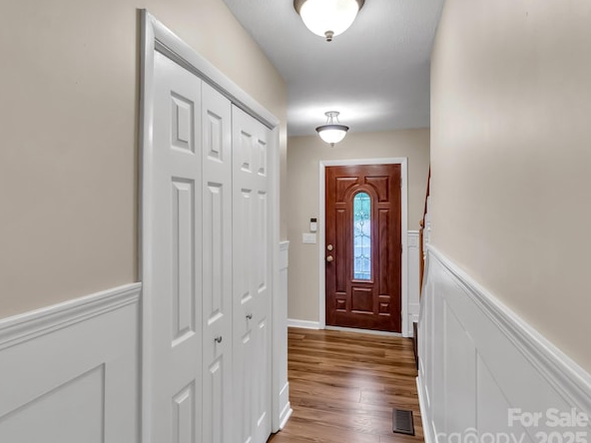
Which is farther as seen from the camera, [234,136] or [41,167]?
[234,136]

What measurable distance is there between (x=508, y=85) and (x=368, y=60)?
161cm

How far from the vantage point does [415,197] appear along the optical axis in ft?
13.2

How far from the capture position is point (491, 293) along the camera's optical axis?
0.90 meters

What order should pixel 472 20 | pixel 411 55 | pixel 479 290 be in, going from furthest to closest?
pixel 411 55 → pixel 472 20 → pixel 479 290

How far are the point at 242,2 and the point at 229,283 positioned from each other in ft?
4.36

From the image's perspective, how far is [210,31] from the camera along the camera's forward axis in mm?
1484

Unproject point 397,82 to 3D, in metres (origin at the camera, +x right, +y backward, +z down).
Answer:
(0.78, -2.61, -1.06)

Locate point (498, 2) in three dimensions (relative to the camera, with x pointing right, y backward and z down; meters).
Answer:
(0.50, -0.86, -0.54)

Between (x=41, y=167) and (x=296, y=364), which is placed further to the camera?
(x=296, y=364)

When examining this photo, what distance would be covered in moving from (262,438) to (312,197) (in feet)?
9.36

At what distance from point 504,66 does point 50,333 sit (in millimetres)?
1209

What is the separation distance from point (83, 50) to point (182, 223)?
608 mm

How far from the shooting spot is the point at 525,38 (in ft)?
2.27

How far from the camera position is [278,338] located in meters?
2.23

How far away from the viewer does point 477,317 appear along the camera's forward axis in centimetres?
99

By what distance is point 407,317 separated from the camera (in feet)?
13.1

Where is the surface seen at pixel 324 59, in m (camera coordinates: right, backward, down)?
(0.19, -2.20, -1.04)

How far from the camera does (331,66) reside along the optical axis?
230cm

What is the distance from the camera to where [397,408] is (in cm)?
246

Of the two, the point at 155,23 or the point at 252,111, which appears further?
the point at 252,111

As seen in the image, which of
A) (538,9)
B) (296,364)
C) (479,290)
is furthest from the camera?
(296,364)

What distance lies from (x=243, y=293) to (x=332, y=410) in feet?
4.25
